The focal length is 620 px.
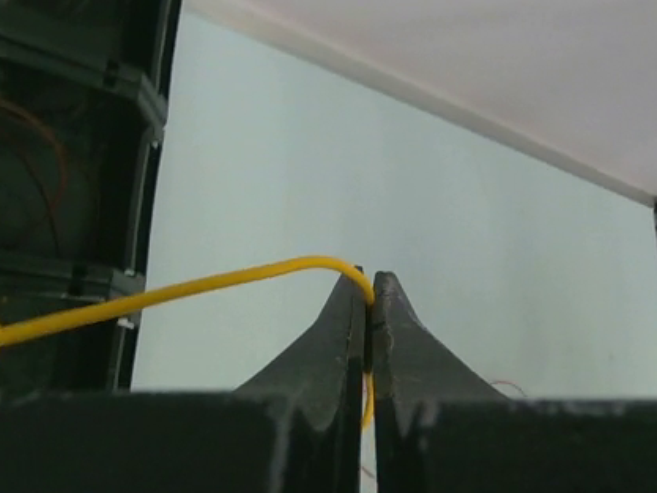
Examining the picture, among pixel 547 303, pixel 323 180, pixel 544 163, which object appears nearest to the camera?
pixel 323 180

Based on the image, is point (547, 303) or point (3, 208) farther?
point (547, 303)

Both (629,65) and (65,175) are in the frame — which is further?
(629,65)

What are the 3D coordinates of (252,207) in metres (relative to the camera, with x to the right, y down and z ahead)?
(-0.059, -0.032, 0.497)

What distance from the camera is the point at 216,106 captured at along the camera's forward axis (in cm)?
49.4

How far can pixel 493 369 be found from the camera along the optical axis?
0.636m

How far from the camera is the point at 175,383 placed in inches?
17.12

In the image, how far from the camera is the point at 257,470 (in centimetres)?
3.4

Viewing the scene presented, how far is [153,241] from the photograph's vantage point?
0.443m

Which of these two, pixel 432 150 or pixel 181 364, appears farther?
pixel 432 150

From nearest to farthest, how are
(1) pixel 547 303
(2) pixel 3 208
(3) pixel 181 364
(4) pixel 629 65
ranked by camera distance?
(2) pixel 3 208
(3) pixel 181 364
(4) pixel 629 65
(1) pixel 547 303

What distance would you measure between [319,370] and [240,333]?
15.37 inches

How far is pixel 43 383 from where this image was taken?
38.5 centimetres

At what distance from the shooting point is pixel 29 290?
0.318m

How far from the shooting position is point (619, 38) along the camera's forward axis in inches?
21.74

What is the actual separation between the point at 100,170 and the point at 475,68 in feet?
1.261

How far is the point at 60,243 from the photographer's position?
1.329 feet

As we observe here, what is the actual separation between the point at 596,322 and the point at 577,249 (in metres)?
0.096

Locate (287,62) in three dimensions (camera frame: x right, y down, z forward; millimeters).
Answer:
(-36, -164, 544)

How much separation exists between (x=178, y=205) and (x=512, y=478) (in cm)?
44.5

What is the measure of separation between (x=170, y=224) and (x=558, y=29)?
385mm

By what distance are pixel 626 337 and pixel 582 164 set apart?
246 millimetres

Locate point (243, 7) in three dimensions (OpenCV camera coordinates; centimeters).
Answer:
(-7.3, -20.8, 52.9)
